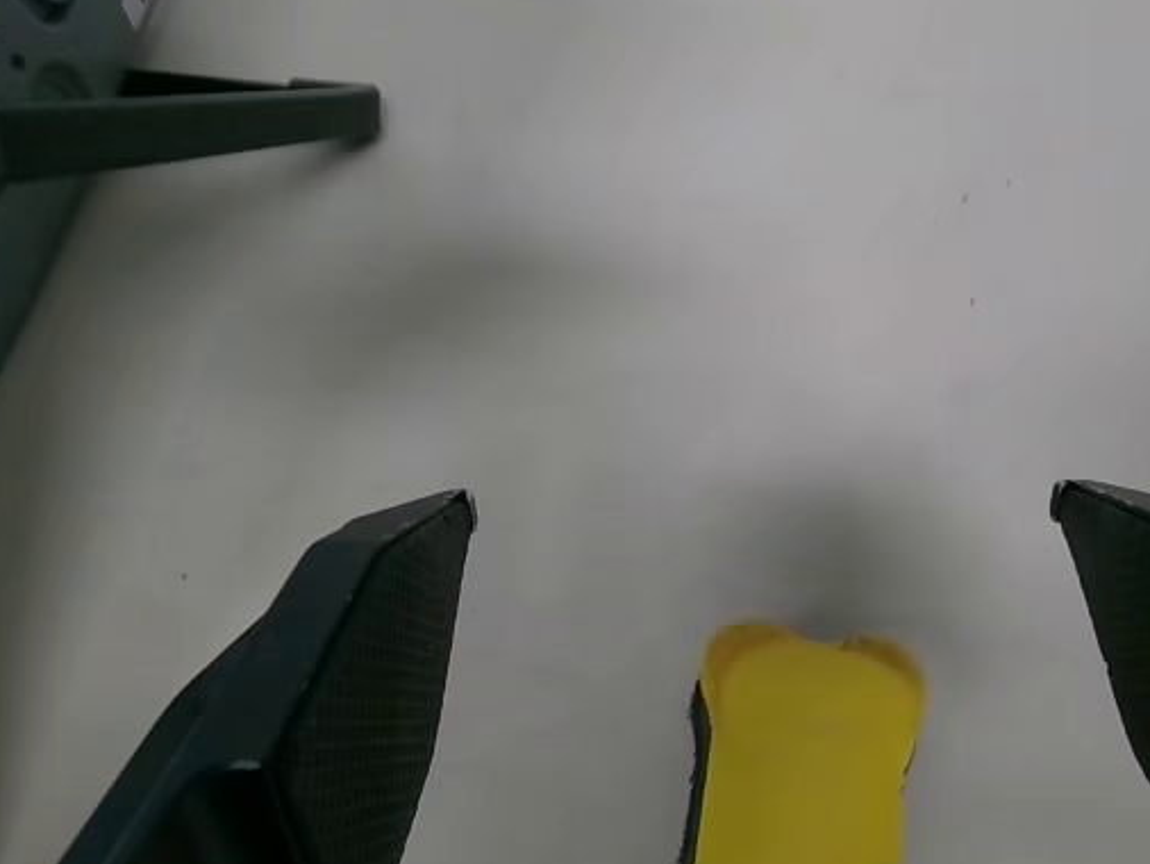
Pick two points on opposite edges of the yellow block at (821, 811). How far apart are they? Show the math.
Actual size: about 2.8 cm
Endpoints: (703, 803), (900, 817)
Size in pixels = sqrt((900 - 703)^2 + (817 - 803)^2) = 197 px
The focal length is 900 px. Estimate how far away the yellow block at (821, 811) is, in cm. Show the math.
Distance = focal length * actual size / size in pixels = 900 * 2.8 / 197 = 12.8 cm
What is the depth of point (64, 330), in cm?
18.4
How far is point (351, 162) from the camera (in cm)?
19.7
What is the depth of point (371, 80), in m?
0.205
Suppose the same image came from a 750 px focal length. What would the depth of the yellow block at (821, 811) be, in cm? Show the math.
Distance = focal length * actual size / size in pixels = 750 * 2.8 / 197 = 10.7 cm
